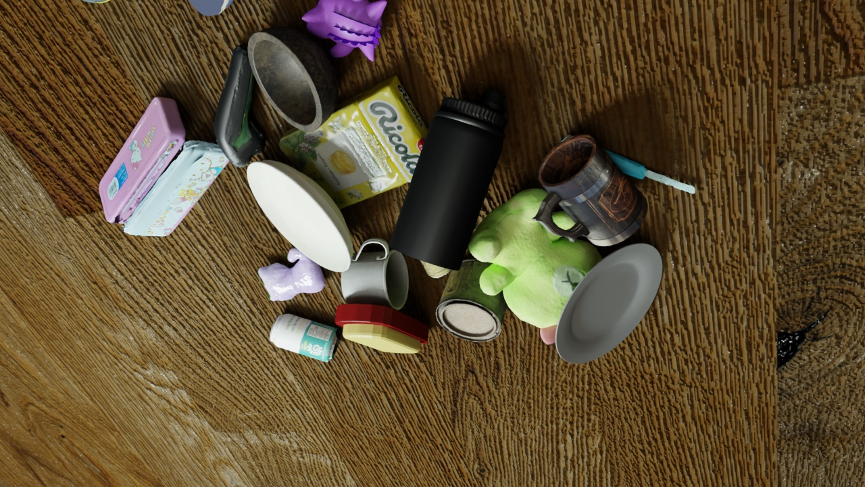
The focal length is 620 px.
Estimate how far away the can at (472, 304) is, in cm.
83.9
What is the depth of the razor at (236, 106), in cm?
77.1
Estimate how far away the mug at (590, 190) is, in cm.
69.8
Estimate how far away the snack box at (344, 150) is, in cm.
76.7
